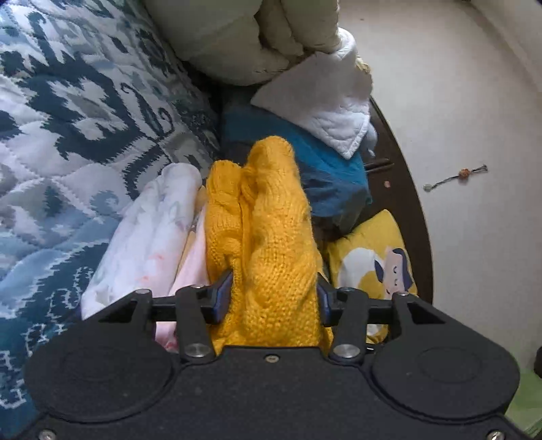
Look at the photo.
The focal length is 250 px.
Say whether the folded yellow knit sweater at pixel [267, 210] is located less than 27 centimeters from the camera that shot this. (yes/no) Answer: yes
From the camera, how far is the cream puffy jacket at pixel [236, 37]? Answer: Estimated at 35.8 centimeters.
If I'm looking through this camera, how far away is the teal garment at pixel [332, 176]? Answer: Maybe 57.3 centimeters.
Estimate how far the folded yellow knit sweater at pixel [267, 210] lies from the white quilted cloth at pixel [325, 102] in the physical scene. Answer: approx 53.4 centimeters
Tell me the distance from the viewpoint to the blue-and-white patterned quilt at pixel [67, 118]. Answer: Roughly 13.5 centimeters.
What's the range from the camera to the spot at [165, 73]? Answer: It's 33.6 centimeters away.
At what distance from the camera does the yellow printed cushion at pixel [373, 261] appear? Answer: Depth: 63.1 centimeters.
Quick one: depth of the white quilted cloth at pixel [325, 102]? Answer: Approximately 57.2 centimeters.
